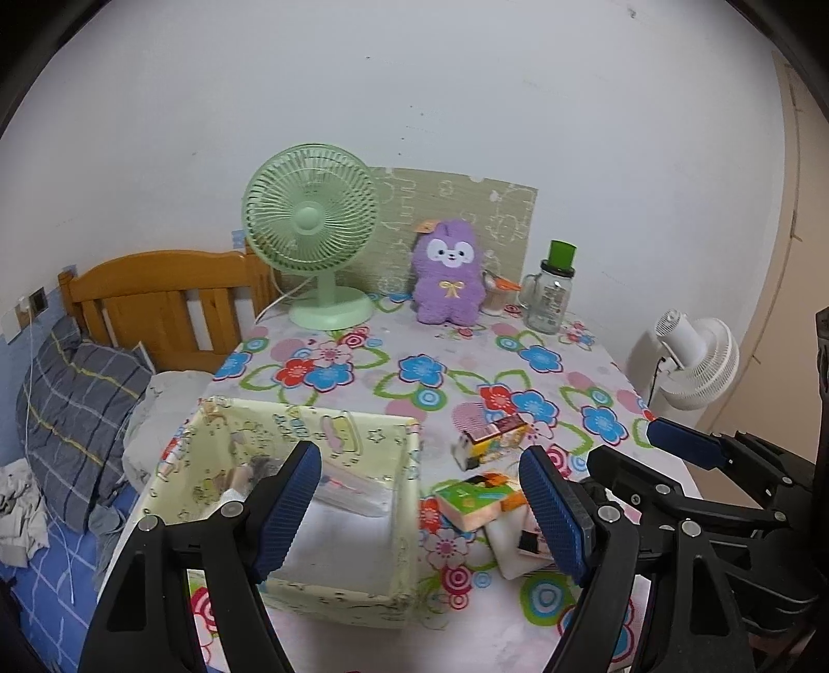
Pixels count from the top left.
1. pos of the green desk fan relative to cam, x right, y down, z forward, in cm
-15.4, -22.1, 39.8
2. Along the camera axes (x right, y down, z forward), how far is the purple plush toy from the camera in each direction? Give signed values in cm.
6.1, -13.2, 58.1
